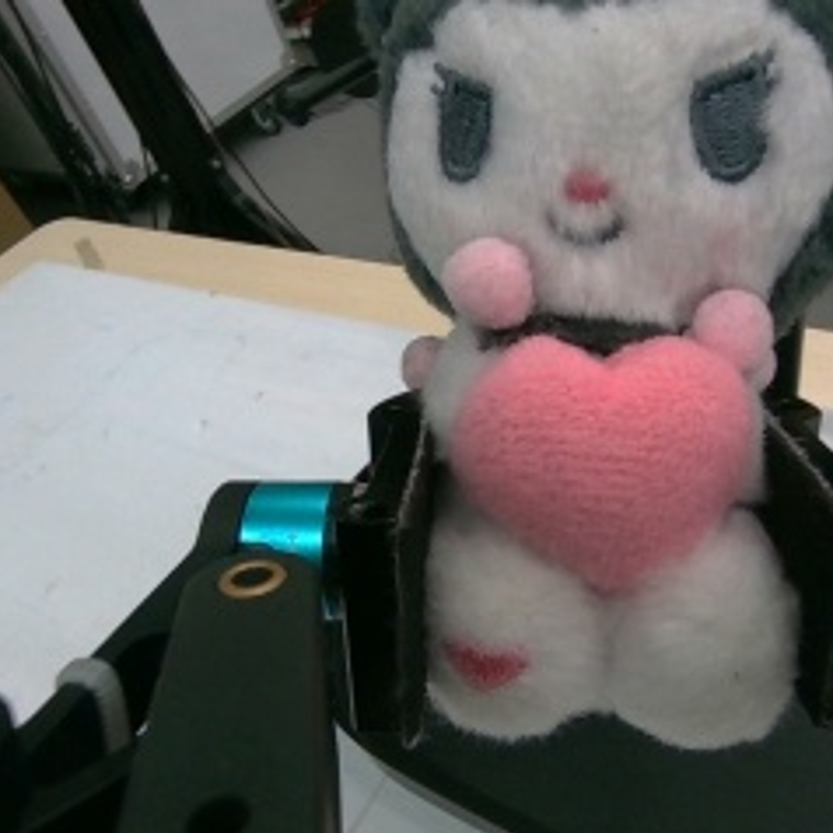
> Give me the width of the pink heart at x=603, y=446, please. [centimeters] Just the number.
2.8
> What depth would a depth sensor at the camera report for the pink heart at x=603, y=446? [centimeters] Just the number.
7.4
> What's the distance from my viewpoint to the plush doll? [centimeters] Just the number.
7.4
